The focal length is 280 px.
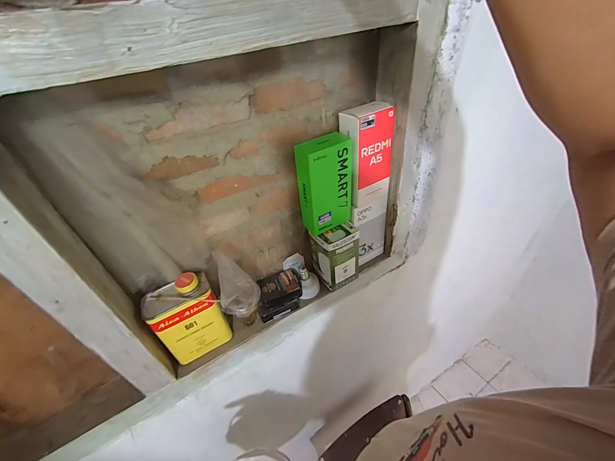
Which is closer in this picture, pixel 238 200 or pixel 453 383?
pixel 238 200

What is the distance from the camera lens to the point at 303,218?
0.60 metres

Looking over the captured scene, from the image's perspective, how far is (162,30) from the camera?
26.9 centimetres

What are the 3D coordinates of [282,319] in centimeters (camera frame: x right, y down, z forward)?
(-5.7, 20.1, 62.8)

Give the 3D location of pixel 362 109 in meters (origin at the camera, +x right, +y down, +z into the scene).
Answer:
(0.104, -0.227, 0.520)

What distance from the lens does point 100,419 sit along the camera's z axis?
1.755 ft

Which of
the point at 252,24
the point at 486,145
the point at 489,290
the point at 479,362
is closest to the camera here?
the point at 252,24

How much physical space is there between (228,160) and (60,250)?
0.28 metres

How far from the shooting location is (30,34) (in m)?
0.23

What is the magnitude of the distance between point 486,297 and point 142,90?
214.5 cm

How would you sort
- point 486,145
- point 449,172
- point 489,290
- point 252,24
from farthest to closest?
1. point 489,290
2. point 486,145
3. point 449,172
4. point 252,24

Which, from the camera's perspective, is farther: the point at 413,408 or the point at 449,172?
the point at 413,408

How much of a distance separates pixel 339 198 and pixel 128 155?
1.201ft

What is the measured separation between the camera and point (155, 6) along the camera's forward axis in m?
0.26

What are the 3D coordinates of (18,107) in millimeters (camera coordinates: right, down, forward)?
(-325, -138, 312)

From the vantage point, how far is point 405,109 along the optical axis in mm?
509

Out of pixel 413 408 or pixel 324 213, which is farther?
pixel 413 408

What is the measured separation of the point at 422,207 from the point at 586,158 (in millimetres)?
444

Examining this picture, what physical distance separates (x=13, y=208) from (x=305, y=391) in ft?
2.71

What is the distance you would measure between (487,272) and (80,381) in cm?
200.2

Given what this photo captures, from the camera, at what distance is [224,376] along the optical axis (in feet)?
2.02

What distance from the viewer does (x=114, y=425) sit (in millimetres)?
507

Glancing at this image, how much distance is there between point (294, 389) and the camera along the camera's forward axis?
832mm
